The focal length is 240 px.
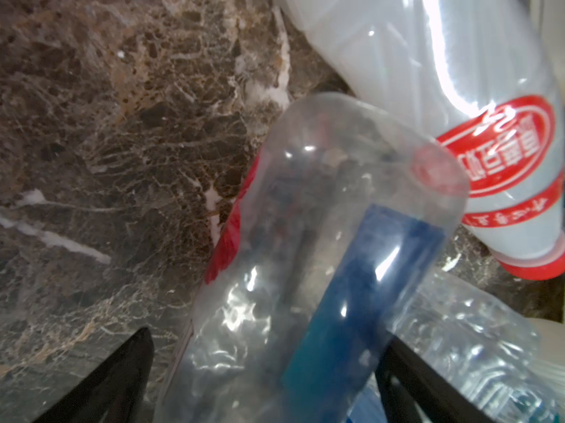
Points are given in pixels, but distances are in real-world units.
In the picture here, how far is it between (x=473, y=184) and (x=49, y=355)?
207mm

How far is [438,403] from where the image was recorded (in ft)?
0.225

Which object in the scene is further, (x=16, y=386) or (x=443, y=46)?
(x=16, y=386)

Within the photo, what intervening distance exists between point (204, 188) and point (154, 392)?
111 mm

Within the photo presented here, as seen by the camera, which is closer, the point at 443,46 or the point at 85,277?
the point at 443,46

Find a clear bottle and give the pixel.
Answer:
(332,220)

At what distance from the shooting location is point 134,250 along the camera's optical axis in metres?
0.113

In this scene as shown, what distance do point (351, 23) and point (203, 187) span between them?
0.086 meters

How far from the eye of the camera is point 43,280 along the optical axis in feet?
0.345

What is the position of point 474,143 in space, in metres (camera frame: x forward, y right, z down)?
(0.088, 0.065, -0.022)

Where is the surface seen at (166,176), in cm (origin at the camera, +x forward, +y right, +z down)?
(11.1, -5.7, -1.6)

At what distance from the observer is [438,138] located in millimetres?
89

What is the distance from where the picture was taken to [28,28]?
0.087 m

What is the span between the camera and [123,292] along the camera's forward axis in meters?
0.116

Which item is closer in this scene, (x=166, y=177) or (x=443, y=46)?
(x=443, y=46)

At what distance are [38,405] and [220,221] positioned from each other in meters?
0.131

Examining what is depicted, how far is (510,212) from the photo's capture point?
0.360 ft

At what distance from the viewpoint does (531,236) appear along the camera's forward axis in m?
0.125
